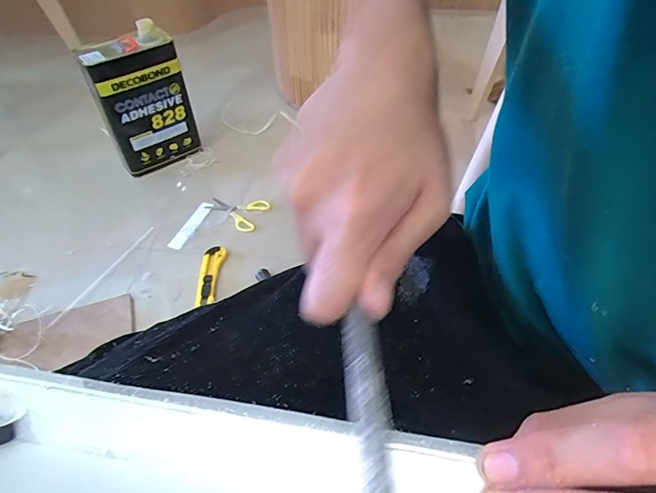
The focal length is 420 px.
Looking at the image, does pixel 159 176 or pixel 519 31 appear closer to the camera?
pixel 519 31

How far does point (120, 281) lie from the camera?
0.705 meters

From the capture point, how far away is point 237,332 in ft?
0.761

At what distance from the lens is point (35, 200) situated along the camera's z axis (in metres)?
1.029

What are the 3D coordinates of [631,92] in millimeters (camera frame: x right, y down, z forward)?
(129, -65, 181)

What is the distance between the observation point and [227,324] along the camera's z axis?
235mm

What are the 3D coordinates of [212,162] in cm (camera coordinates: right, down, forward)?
(-25.6, -18.5, 93.8)

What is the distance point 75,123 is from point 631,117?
1.184m

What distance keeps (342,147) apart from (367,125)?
1.5 cm

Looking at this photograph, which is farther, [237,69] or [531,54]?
[237,69]

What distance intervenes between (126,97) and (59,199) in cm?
43.6

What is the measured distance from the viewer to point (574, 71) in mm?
199

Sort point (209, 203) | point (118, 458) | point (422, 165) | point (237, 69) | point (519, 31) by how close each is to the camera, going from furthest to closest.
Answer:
point (237, 69) → point (209, 203) → point (519, 31) → point (422, 165) → point (118, 458)

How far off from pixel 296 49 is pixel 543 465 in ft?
3.227

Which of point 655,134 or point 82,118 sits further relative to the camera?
point 82,118

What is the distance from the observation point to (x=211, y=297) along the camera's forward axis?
68.4 centimetres

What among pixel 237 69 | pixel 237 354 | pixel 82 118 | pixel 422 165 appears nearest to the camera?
pixel 422 165

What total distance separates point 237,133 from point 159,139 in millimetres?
181

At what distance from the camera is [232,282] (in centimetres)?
70.2

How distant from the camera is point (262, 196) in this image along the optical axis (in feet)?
2.794

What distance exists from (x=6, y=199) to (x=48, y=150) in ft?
0.478

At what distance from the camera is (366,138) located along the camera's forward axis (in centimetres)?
18.3

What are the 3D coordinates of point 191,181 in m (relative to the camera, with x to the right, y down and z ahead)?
(-0.292, -0.140, 0.908)
